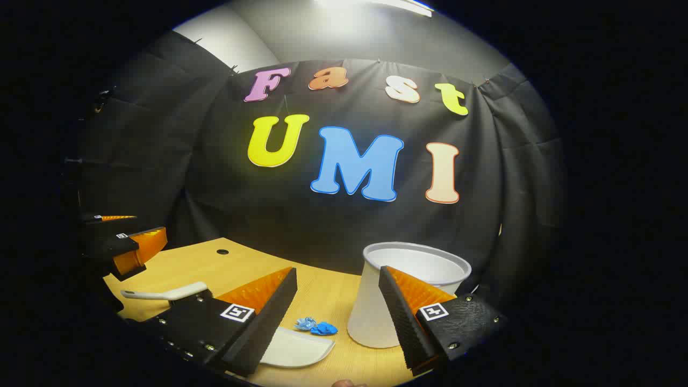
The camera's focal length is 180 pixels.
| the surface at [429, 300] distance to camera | 8 cm |
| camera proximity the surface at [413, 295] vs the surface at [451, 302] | The surface at [451, 302] |
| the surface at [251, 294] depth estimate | 9 cm |
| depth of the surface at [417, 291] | 10 cm |
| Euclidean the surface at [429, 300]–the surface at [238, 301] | 11 cm |
